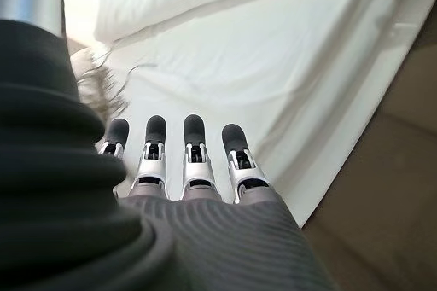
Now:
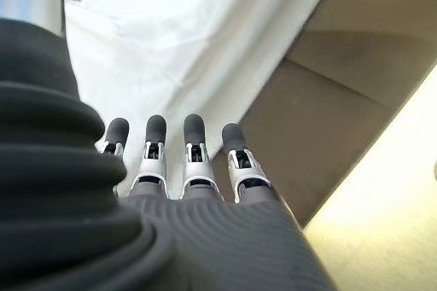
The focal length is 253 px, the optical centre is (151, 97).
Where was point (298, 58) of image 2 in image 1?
[395, 111]
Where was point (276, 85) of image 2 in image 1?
[372, 140]
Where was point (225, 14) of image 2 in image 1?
[308, 69]
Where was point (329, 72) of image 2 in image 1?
[433, 126]
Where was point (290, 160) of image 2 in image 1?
[401, 225]
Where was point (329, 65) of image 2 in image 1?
[432, 117]
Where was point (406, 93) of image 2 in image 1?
out of view
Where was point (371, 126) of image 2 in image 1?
out of view
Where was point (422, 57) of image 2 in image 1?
out of view
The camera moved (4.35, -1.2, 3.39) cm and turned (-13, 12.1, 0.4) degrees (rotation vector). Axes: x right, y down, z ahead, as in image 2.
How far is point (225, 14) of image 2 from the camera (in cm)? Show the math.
Match in image 1: (308, 69)
Lens distortion: small
Corrected for the turn = (308, 69) rotated by (13, -12.1, -0.4) degrees = (247, 13)
Parallax in x = 247 - 225 = 22 px
Pixels from centre = 247 - 151 = 96 px
Depth = (focal length × move right - pixels from centre × move ahead) / parallax = (253 × 4.35 - 96 × 3.39) / 22 = (1100.55 - 325.44) / 22 = 775.11 / 22 = 35.2 cm
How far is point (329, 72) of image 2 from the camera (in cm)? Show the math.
Match in image 1: (433, 126)
Lens distortion: too large to triangulate
Depth ≈ 38.4 cm
